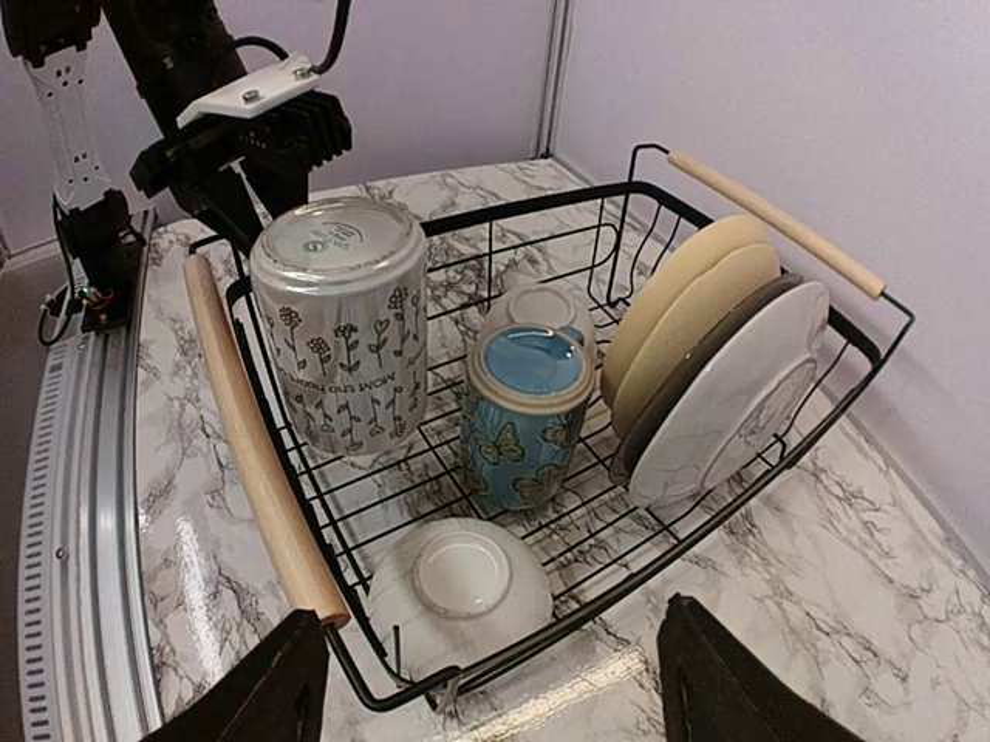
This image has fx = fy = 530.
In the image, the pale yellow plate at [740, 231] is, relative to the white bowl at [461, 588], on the right.
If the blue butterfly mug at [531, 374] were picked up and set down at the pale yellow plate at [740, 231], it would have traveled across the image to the right.
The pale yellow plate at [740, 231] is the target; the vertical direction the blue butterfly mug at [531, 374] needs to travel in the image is up.
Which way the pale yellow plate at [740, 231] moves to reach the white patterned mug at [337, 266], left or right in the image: left.
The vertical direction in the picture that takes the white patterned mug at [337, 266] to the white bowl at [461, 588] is down.
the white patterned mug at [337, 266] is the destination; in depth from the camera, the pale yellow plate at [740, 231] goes closer
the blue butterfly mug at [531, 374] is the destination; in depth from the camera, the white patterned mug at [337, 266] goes farther
